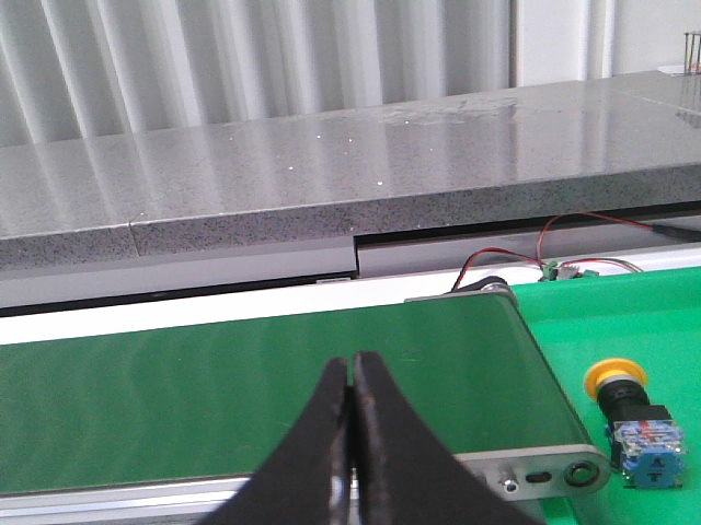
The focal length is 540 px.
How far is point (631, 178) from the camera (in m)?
0.531
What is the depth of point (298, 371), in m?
0.340
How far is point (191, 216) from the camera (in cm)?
56.3
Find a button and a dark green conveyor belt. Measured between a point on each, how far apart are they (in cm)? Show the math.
Button: pixel (639, 421), depth: about 31.9 cm
Dark green conveyor belt: pixel (263, 394), depth: about 32.4 cm
Gap in the image plane: about 22.2 cm
Depth gap = 32.4 - 31.9 = 0.5 cm
Distance = sqrt(gap in the image plane^2 + depth gap^2) = sqrt(22.2^2 + 0.5^2) = 22.2 cm
